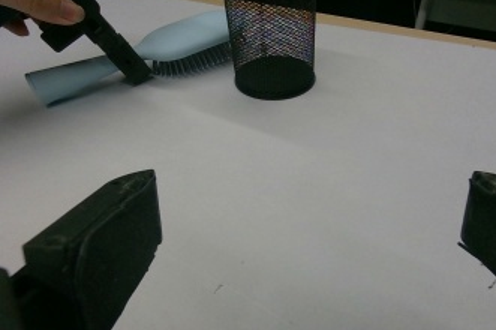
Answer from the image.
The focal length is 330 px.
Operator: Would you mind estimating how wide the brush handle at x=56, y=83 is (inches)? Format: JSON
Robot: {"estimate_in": 1.1}
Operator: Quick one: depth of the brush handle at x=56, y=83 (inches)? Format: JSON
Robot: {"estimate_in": 11.8}
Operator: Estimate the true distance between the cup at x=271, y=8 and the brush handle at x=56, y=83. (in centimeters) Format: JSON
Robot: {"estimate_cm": 21.2}
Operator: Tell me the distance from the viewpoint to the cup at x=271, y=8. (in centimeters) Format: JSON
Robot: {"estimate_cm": 25.5}
